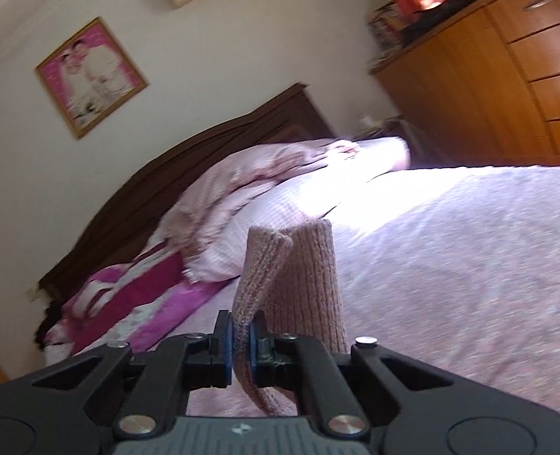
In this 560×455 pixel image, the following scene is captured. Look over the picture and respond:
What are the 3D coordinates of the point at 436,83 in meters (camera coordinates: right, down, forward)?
(1.017, -0.936, 1.980)

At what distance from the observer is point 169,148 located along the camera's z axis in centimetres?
248.4

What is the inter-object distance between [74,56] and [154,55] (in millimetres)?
684

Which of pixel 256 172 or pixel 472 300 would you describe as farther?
pixel 256 172

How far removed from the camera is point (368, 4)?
256.0 cm

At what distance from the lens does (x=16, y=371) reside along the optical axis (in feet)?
7.91

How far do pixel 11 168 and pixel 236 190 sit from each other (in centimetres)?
213.0

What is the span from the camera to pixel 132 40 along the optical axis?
2306mm

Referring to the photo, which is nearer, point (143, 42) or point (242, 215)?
point (242, 215)

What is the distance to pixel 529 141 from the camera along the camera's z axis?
1533 mm

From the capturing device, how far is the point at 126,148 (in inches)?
95.54

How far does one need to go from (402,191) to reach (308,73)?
1.85m

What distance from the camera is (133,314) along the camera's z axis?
1.57 meters

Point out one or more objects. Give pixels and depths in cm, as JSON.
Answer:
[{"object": "flower-printed bedspread", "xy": [481, 271], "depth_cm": 47.0}]

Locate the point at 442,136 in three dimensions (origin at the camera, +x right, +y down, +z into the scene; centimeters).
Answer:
(118.5, -67.3, 232.8)

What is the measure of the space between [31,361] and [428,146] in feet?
12.54

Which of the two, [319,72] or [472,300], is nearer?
[472,300]

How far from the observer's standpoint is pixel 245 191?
5.132ft
